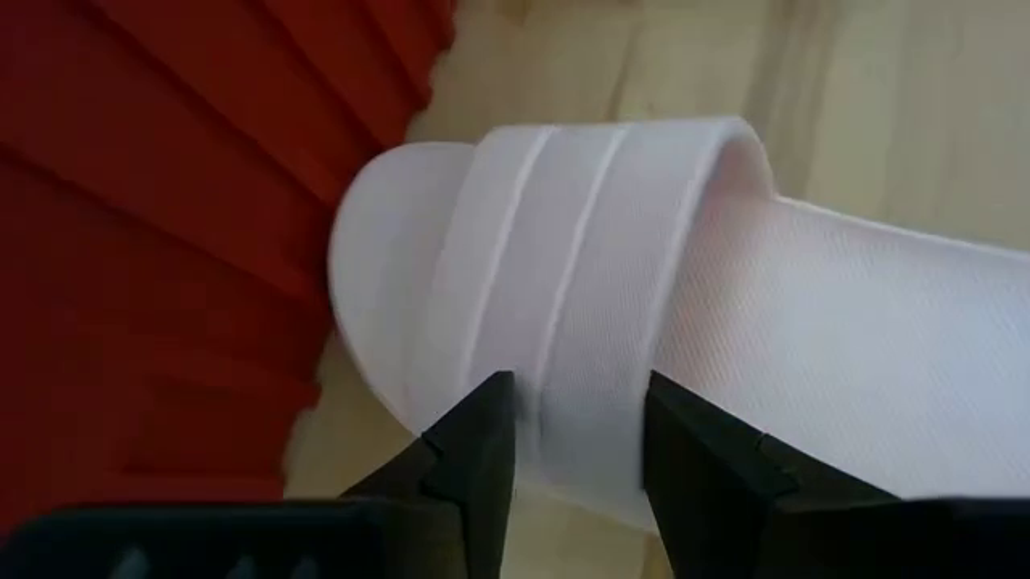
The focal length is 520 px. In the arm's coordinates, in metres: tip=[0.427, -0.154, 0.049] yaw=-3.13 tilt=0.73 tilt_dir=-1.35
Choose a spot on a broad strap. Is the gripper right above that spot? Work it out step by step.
Broad strap: pixel (547, 242)
Going straight down, the gripper lands at: (567, 385)
Error right in the picture ≈ -0.003 m
Error up in the picture ≈ 0.029 m
Picture right, in the arm's axes = (cos(yaw), sin(yaw)) = (cos(-3.13), sin(-3.13)) = (-1.000, -0.012)
Picture up, in the arm's axes = (-sin(yaw), cos(yaw)) = (0.012, -1.000)
Move = error right × picture right + error up × picture up = -0.003 × (-1.000, -0.012) + 0.029 × (0.012, -1.000) = (0.003, -0.029) m
New position = tip + move = (0.427, -0.154) + (0.003, -0.029) = (0.430, -0.183) m
Distance to move = √(0.003² + (-0.029)²) = 0.029 m
Lined up (within 0.02 m)? 0.029 ≥ 0.02, so no
